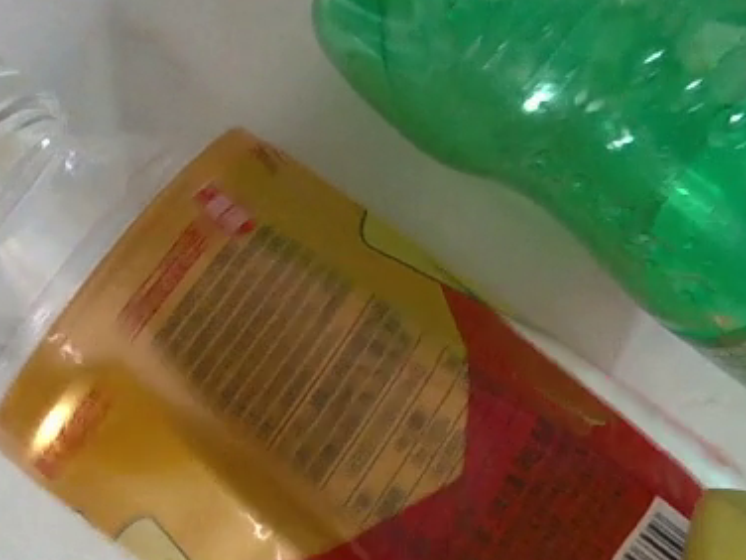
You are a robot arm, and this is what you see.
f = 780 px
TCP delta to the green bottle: Right by 3.6 cm, up by 5.7 cm, forward by 2.4 cm.
